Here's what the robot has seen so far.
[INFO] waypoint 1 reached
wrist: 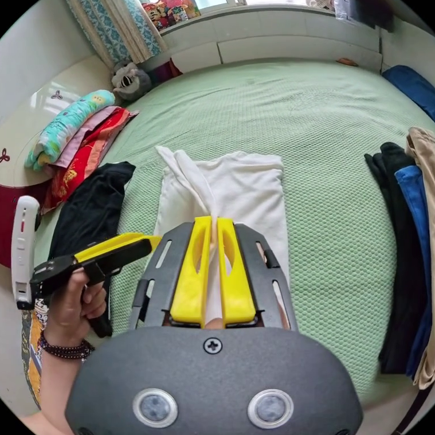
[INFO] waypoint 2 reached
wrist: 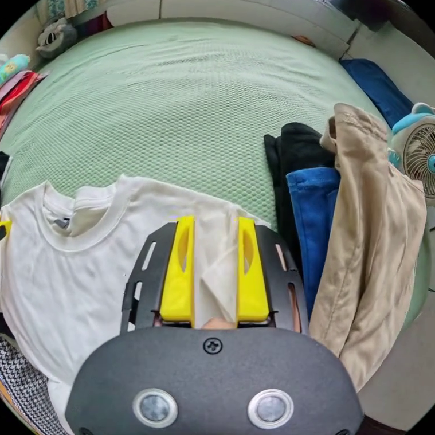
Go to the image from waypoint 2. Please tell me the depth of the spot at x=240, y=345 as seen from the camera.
approximately 1.7 in

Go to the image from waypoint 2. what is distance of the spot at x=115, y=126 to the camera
approximately 9.4 in

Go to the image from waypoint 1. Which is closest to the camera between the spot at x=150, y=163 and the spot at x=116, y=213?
the spot at x=116, y=213

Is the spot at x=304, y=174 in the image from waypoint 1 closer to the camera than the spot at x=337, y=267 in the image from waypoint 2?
nope

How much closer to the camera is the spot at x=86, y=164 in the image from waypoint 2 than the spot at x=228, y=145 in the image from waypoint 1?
7.4 in

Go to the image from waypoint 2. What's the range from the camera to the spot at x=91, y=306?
approximately 6.6 in

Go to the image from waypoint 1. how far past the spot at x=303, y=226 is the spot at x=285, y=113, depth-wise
approximately 6.4 in

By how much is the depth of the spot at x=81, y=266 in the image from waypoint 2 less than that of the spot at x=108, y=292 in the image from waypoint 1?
4.3 in

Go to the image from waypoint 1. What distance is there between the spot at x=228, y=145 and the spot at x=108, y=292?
approximately 18.4 in

